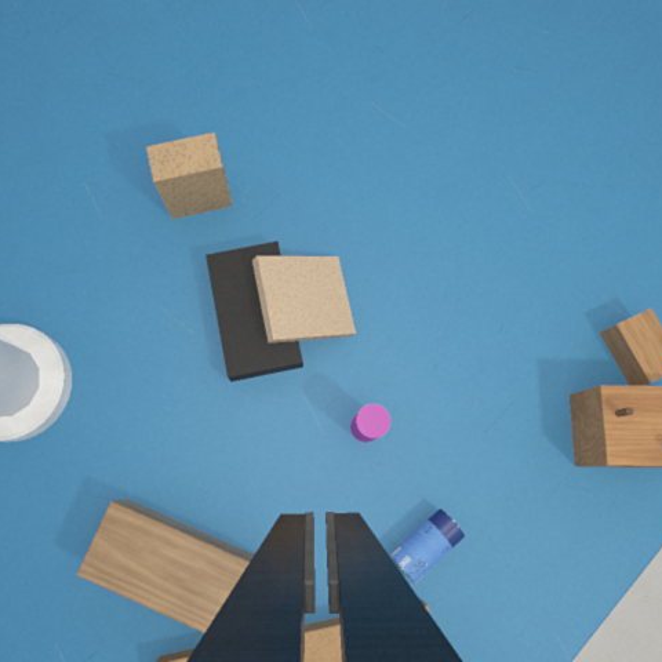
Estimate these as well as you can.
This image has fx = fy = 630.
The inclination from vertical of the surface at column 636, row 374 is 1 degree.
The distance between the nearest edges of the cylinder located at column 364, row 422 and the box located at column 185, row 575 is 112 mm.
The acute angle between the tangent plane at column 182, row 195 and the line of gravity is 0 degrees.
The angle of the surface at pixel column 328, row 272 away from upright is 60 degrees.
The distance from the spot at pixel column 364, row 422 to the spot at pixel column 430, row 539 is 99 mm.
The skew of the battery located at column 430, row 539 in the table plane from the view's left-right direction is 40 degrees.
